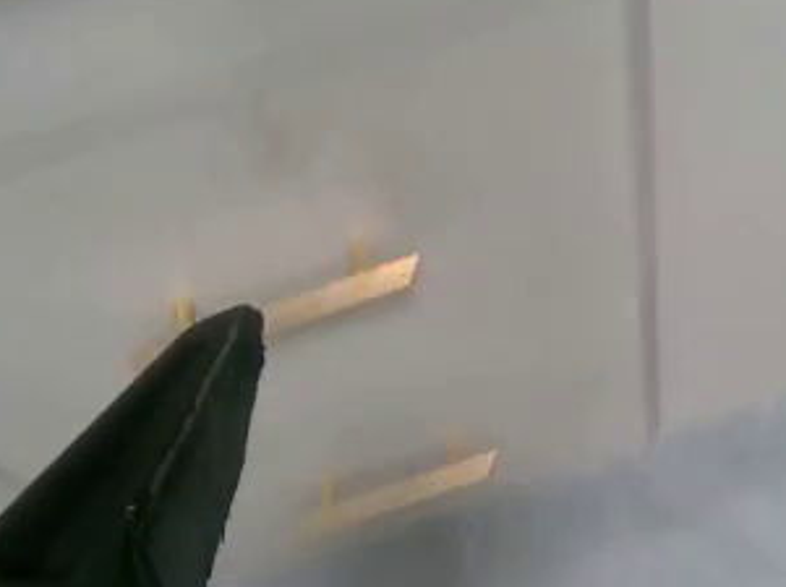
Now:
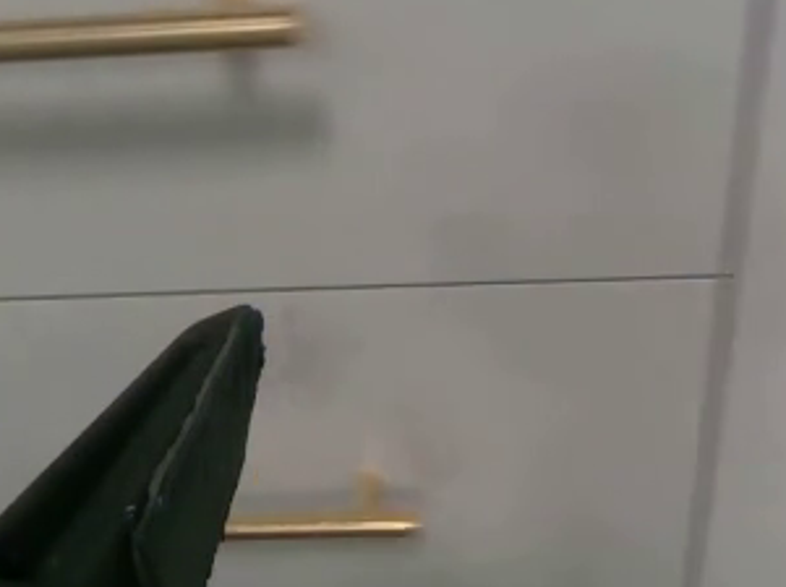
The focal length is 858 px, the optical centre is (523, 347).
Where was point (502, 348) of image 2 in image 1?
[443, 81]
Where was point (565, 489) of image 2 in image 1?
[522, 204]
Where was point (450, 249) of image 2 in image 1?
out of view
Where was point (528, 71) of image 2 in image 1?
out of view
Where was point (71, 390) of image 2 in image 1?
[69, 242]
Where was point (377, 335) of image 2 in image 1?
[333, 100]
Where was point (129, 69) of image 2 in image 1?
out of view
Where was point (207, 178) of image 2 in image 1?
out of view
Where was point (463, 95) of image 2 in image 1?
out of view
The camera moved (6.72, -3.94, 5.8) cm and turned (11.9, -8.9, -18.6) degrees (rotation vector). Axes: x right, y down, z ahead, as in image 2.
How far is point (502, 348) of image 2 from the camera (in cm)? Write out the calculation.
In image 1: (443, 81)
Lens distortion: small
Corrected for the turn = (443, 81) rotated by (-11.9, 8.9, 18.6) degrees = (633, 274)
Parallax in x = 633 - 502 = 131 px
Pixels from centre = 633 - 523 = 110 px
Depth = (focal length * move right - pixels from centre * move ahead) / parallax = (858 * 6.72 - 110 * 5.8) / 131 = (5765.76 - 638) / 131 = 5127.76 / 131 = 39.1 cm
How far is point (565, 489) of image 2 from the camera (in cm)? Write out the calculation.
In image 1: (522, 204)
Lens distortion: small
Corrected for the turn = (522, 204) rotated by (-11.9, 8.9, 18.6) degrees = (671, 409)
Parallax in x = 671 - 565 = 106 px
Pixels from centre = 671 - 523 = 148 px
Depth = (focal length * move right - pixels from centre * move ahead) / parallax = (858 * 6.72 - 148 * 5.8) / 106 = (5765.76 - 858.4) / 106 = 4907.36 / 106 = 46.3 cm
